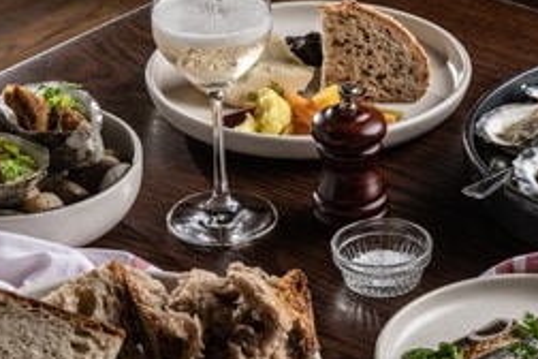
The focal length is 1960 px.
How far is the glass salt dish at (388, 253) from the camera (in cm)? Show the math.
Endpoints: (330, 253), (432, 253)
True size ≈ 7.8 cm
Size in pixels = 432 − 330 = 102 px
Depth = focal length × true size ÷ size in pixels = 1960 × 7.8 ÷ 102 = 149.9 cm
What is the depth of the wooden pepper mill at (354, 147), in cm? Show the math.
Endpoints: (345, 83), (346, 225)
True size ≈ 11.2 cm
Size in pixels = √((346 − 345)² + (225 − 83)²) = 142 px
Depth = focal length × true size ÷ size in pixels = 1960 × 11.2 ÷ 142 = 154.6 cm
